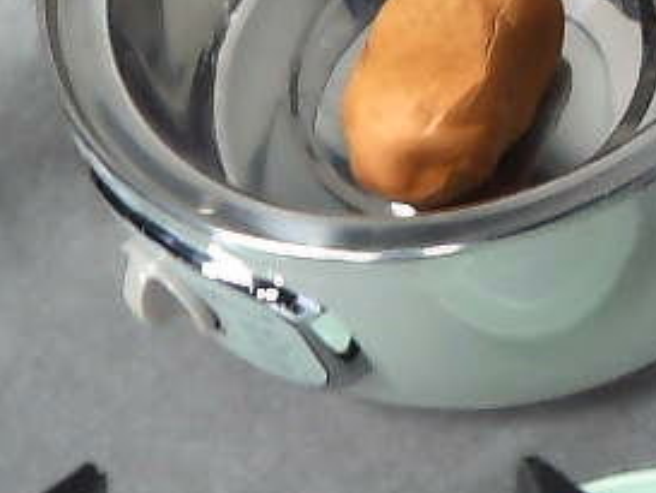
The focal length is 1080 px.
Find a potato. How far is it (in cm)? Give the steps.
Pixel: (455, 73)
Edges: (370, 35), (537, 110)
Span in pixels = sqrt((537 - 370)^2 + (110 - 35)^2) = 183 px
Physical span ≈ 5.9 cm
Depth = focal length * physical span / span in pixels = 1080 * 5.9 / 183 = 34.8 cm
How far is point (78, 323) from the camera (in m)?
0.45
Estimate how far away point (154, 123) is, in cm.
33.9
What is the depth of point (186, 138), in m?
0.39
